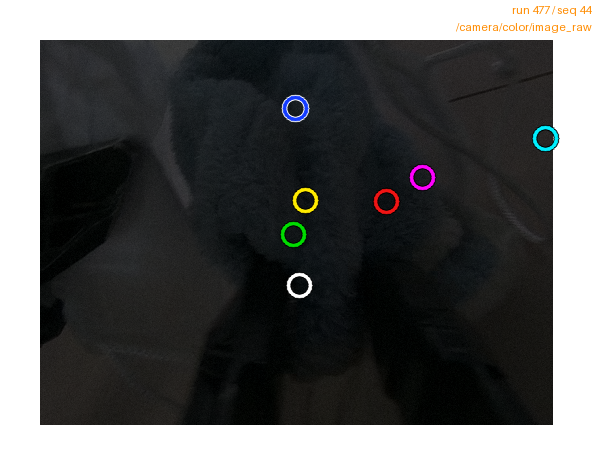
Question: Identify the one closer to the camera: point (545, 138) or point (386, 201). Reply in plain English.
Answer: That's point (386, 201).

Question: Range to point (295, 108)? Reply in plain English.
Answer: Approximately 8.1 cm.

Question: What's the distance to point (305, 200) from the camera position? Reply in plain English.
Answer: Somewhere near 7.5 cm.

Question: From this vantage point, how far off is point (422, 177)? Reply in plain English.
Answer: 8.8 cm from the camera.

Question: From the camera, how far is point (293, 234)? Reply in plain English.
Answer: Point (293, 234) sits about 7.2 cm away.

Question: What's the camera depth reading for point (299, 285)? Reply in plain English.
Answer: Maybe 7.4 cm.

